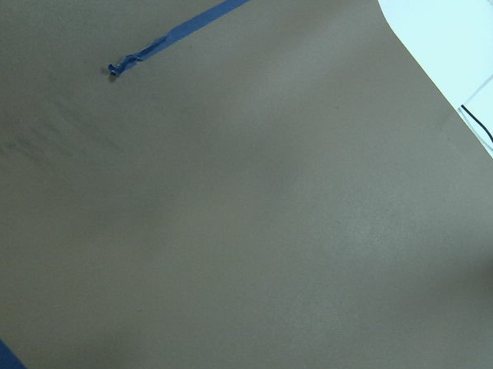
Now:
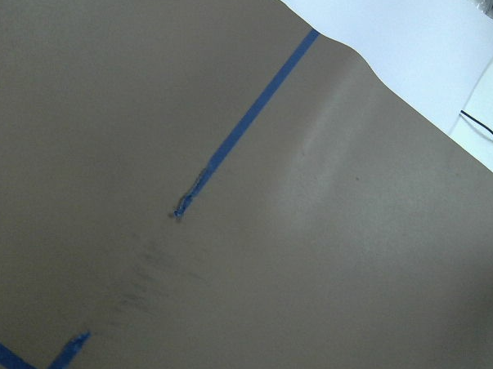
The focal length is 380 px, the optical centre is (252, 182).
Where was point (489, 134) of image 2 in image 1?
[487, 138]
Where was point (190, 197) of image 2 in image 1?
[134, 59]
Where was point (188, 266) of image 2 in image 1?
[108, 132]
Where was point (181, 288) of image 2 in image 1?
[91, 153]
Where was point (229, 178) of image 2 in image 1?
[187, 55]
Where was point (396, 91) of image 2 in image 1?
hidden
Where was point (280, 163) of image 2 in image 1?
[251, 61]
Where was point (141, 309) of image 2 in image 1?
[32, 161]
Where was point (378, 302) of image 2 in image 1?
[328, 244]
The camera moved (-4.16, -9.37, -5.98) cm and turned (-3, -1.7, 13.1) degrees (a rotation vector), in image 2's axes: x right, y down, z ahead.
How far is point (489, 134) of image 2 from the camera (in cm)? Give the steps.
In image 1: (487, 138)
Lens distortion: small
With the camera's turn undone = (487, 138) rotated by (3, 1.7, -13.1) degrees = (487, 62)
Shift in y = 62 - 134 = -72 px
Pixels from centre = 62 - 182 = -120 px
Depth = (focal length × move down - pixels from centre × move ahead) / shift = (380 × (-9.37) - (-120) × (-5.98)) / (-72) = (-3560.6 - 717.6) / (-72) = -4278.2 / (-72) = 59.4 cm
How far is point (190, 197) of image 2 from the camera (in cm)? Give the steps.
In image 1: (134, 59)
Lens distortion: small
With the camera's turn undone = (134, 59) rotated by (3, 1.7, -13.1) degrees = (117, 67)
Shift in y = 67 - 197 = -130 px
Pixels from centre = 67 - 182 = -115 px
Depth = (focal length × move down - pixels from centre × move ahead) / shift = (380 × (-9.37) - (-115) × (-5.98)) / (-130) = (-3560.6 - 687.7) / (-130) = -4248.3 / (-130) = 32.7 cm
